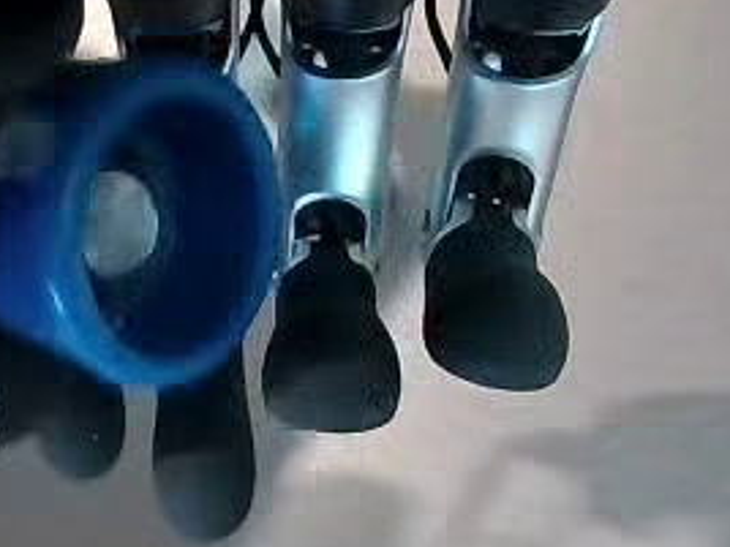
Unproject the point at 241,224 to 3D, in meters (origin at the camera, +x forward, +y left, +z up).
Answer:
(0.102, 0.015, 0.006)

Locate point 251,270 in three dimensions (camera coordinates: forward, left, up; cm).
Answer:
(10.4, 1.4, 0.0)

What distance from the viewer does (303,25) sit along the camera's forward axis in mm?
131

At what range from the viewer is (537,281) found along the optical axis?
0.134 metres

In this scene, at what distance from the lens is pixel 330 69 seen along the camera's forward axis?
0.440 feet

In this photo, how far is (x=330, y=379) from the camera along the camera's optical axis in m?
0.123

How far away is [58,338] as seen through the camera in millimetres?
84

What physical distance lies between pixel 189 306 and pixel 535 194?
66 mm

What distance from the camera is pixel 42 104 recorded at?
0.080m

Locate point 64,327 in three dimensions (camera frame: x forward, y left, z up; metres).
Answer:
(0.082, 0.030, -0.005)

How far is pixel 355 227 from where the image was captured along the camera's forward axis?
0.148 meters

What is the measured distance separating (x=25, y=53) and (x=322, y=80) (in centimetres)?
7.9

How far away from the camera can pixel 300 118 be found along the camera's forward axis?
0.455ft

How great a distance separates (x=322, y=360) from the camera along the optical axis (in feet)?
0.405
